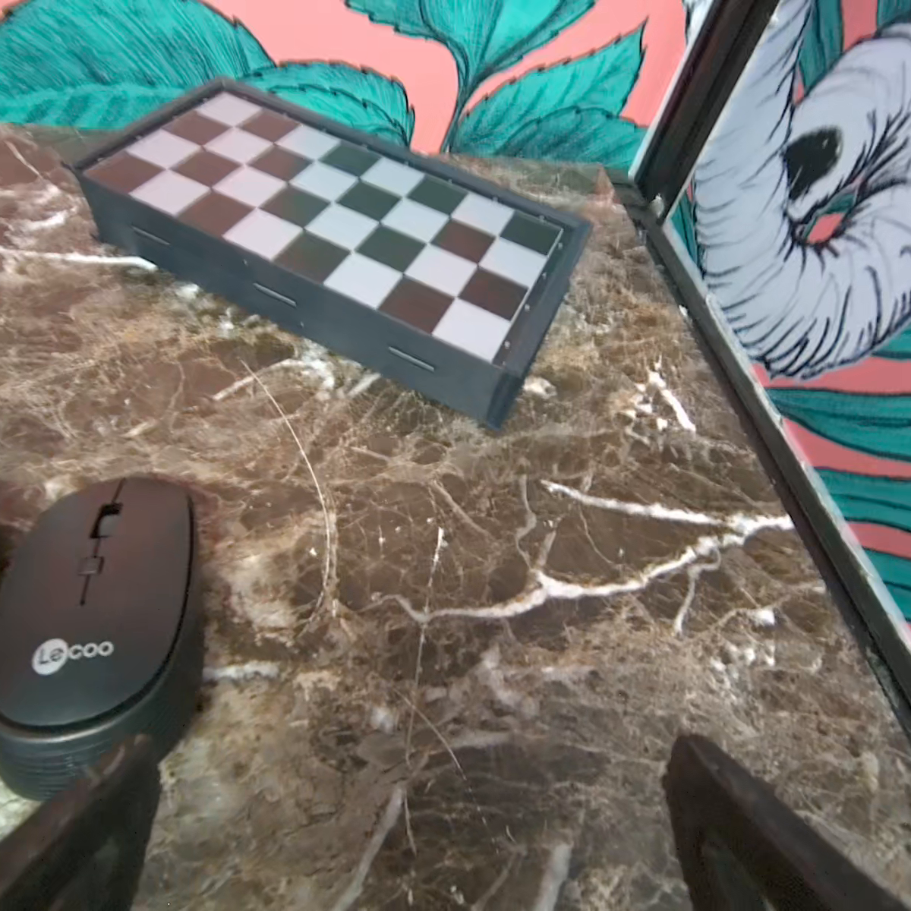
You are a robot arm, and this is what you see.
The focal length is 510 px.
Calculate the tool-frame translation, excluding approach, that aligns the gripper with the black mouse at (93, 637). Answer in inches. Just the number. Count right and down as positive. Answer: (-3.7, 0.9)
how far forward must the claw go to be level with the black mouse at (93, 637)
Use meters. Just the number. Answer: 0.052
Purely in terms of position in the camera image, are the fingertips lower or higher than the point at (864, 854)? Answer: higher
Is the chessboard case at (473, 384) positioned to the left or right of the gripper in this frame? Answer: right
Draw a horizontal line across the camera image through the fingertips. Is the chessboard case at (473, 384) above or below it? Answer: above
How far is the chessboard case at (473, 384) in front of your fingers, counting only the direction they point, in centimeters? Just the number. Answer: 15.9
